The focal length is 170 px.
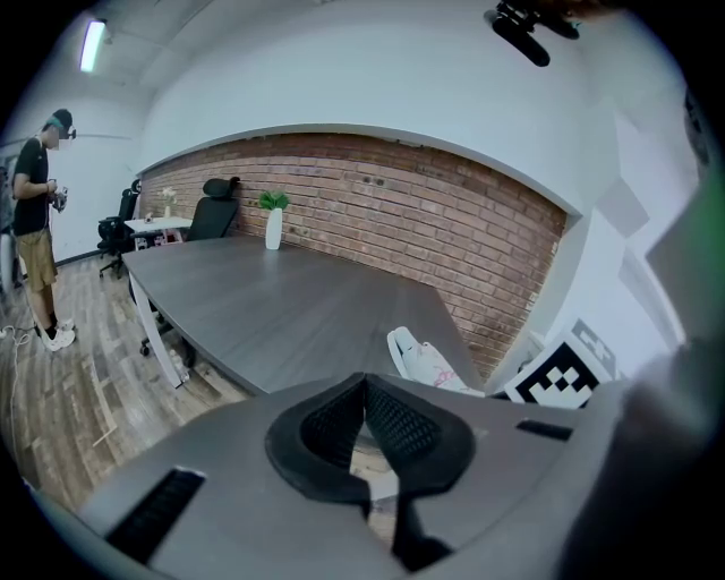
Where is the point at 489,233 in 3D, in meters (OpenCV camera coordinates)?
(0.653, -0.283, 0.733)

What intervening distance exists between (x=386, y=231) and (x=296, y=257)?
0.47 meters

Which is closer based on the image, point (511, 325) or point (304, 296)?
point (304, 296)

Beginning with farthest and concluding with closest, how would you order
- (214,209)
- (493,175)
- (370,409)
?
1. (214,209)
2. (493,175)
3. (370,409)

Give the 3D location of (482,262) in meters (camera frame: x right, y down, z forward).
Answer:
(0.627, -0.142, 0.783)

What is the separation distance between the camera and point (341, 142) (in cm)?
76.0

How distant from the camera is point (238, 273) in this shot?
1.507ft

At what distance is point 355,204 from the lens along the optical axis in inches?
33.50

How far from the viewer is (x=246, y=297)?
1.185 ft

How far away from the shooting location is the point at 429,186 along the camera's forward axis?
74.0 cm

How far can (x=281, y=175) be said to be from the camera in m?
0.89

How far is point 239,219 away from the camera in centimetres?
105.3

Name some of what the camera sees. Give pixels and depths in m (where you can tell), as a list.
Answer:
- umbrella [429,364]: 0.228 m
- white vase [273,227]: 0.744 m
- person [33,227]

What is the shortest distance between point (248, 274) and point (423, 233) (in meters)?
0.78

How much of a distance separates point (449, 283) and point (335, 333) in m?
0.75

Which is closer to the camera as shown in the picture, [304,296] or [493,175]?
[304,296]

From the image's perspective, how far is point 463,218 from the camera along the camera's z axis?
745mm

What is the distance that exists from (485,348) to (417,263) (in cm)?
70.3
